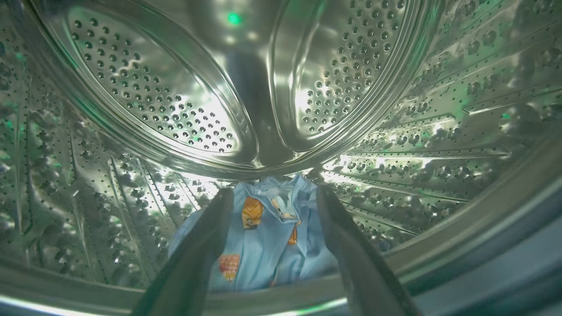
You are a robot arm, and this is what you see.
distance camera to the point at (60, 305) - 120 mm
